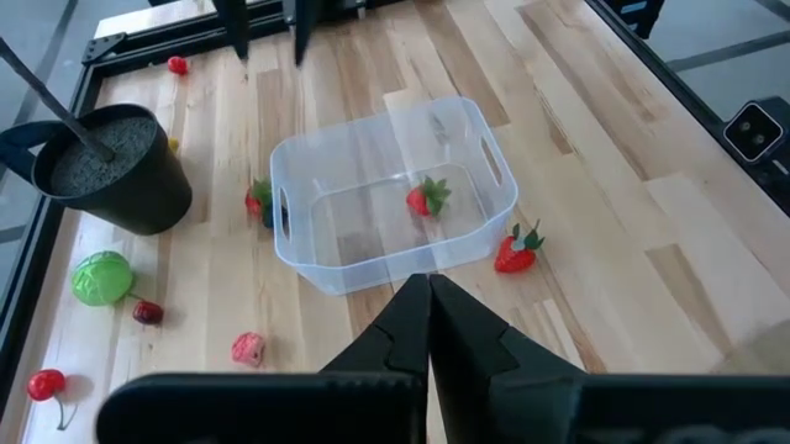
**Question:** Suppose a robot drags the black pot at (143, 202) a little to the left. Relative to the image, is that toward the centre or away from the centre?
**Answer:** away from the centre

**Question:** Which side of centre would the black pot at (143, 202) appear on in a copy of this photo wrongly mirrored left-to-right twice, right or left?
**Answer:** left

